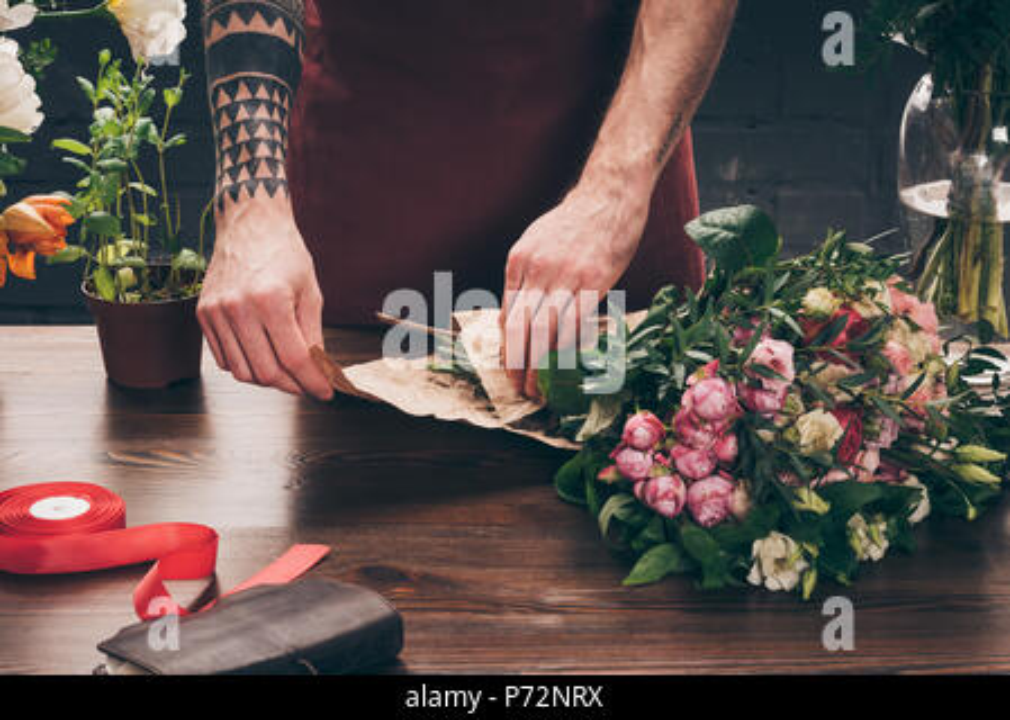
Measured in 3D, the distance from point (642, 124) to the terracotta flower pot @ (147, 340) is 0.44 meters.
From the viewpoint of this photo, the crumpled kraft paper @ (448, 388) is 1.37 meters away.
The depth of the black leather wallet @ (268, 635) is 1.05 meters.
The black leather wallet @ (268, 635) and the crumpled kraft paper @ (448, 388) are 0.36 meters apart.
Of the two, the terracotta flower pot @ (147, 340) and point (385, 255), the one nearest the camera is the terracotta flower pot @ (147, 340).
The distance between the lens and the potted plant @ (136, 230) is 1.45 meters.
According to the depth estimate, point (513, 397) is 1.34 meters from the camera.
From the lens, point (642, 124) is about 1.50 meters away.
